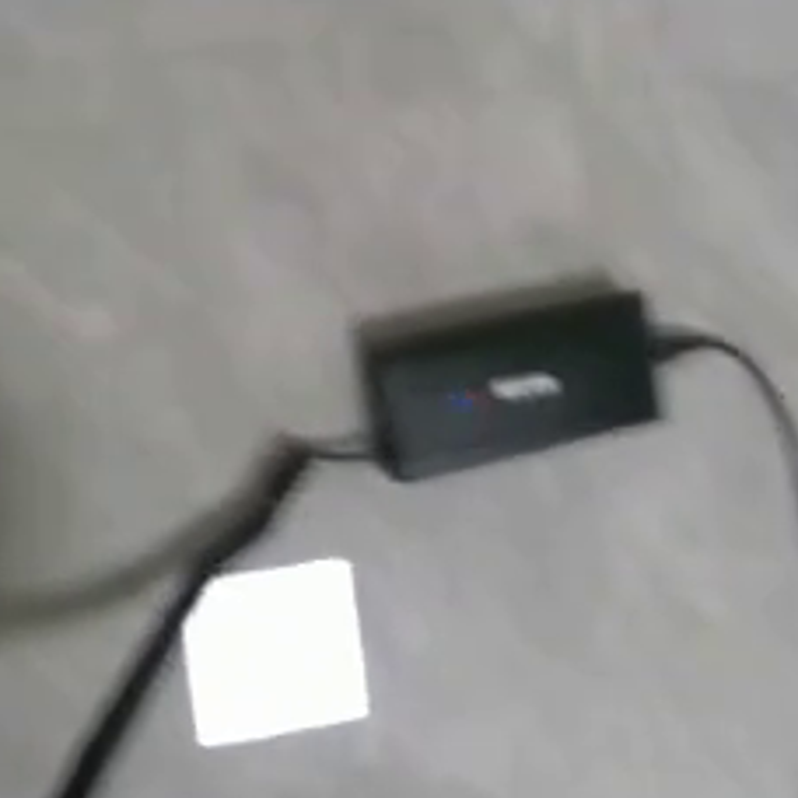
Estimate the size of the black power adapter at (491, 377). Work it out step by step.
Actual span: about 21.4 cm
Endpoints: (370, 405), (653, 342)
Span in pixels = sqrt((653 - 370)^2 + (405 - 342)^2) = 290 px
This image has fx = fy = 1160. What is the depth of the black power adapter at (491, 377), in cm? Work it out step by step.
Depth = focal length * actual span / span in pixels = 1160 * 21.4 / 290 = 85.6 cm
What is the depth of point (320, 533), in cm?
82.5
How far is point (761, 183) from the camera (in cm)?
88.6
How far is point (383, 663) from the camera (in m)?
0.854
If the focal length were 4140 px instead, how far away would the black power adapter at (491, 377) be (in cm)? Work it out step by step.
Depth = focal length * actual span / span in pixels = 4140 * 21.4 / 290 = 305.5 cm
